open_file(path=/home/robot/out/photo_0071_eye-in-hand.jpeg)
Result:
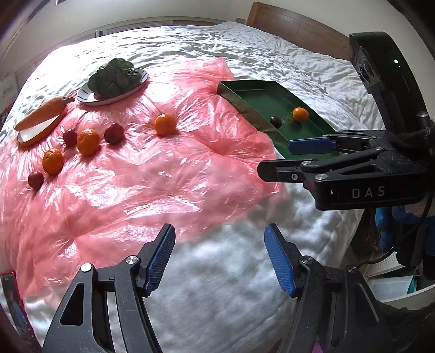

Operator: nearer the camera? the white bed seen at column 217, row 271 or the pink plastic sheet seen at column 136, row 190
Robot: That's the white bed.
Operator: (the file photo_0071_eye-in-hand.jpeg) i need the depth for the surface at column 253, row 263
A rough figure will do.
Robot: Looks like 7 inches.
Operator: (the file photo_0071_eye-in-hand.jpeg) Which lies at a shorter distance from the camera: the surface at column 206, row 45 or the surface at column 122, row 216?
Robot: That would be the surface at column 122, row 216.
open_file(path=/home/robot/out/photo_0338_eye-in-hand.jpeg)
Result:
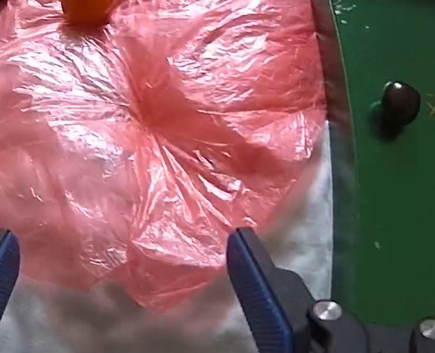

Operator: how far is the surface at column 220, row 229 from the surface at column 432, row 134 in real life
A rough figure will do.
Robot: The distance is about 6 inches.
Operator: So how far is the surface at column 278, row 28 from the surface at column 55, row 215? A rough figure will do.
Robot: approx 7 inches
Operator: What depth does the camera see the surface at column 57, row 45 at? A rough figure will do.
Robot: Its depth is about 9 inches.
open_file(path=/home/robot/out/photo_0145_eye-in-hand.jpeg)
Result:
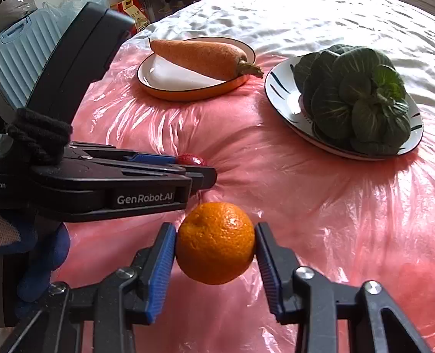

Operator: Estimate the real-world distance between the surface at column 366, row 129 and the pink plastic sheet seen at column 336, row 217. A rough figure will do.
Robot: Somewhere around 3 inches.
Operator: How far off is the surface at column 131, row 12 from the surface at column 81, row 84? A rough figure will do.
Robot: 65 inches
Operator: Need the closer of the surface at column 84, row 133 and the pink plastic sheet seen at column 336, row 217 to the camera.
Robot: The closer one is the pink plastic sheet seen at column 336, row 217.
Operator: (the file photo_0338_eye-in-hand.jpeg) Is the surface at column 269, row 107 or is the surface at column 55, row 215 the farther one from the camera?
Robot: The surface at column 269, row 107, I'd say.
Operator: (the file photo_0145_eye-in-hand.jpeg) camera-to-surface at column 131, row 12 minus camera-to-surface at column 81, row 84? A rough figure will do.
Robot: Around 45 inches, I think.
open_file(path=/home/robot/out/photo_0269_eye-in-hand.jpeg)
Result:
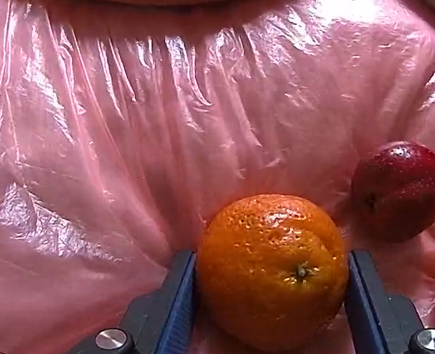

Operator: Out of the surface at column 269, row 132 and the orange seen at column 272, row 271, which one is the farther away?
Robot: The surface at column 269, row 132 is further away.
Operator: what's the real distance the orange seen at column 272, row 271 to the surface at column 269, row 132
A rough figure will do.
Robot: That's roughly 2 inches.
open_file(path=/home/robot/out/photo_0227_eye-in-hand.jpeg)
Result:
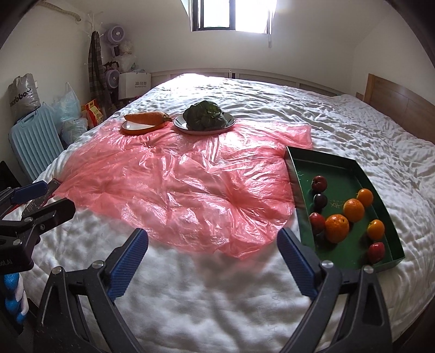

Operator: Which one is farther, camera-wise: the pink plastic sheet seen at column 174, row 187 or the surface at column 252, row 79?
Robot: The surface at column 252, row 79 is further.
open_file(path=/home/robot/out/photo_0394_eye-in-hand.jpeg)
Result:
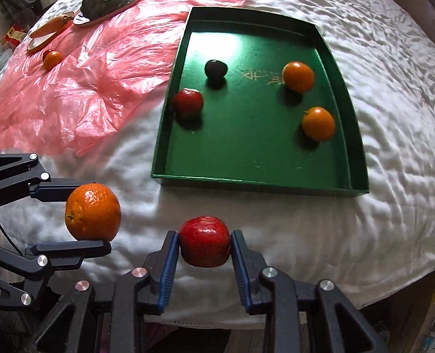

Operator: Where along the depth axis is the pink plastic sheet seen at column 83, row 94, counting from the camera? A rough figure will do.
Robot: It's 8 inches away.
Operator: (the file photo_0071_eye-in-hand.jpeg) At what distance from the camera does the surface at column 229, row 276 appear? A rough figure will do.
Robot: The surface at column 229, row 276 sits about 6 inches away.
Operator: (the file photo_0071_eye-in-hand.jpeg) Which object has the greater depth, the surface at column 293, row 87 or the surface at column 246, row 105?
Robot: The surface at column 293, row 87 lies farther out.
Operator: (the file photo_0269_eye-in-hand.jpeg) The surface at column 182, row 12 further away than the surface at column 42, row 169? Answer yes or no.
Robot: Yes.
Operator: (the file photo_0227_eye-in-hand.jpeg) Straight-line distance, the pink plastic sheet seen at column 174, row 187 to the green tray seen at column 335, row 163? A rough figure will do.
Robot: Somewhere around 16 inches.
